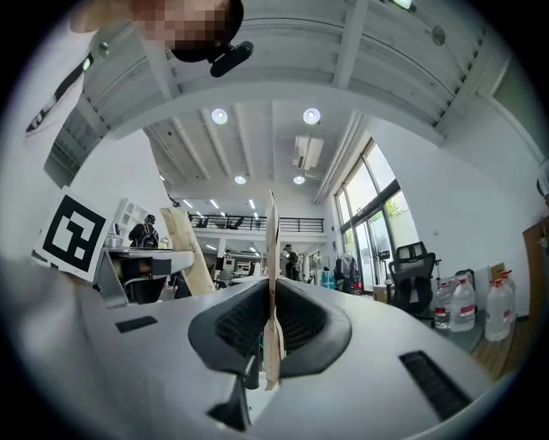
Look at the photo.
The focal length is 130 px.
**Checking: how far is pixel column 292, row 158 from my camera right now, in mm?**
5842 millimeters or so.

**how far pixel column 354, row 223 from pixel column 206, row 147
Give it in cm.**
The distance is about 726.4 centimeters.

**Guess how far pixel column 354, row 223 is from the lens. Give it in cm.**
Estimated at 420.7 centimeters.

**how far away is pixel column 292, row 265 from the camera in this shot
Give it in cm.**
About 310.5 centimeters from the camera.

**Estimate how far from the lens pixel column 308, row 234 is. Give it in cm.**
626.8 centimeters, roughly.

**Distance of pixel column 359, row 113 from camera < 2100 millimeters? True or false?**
false

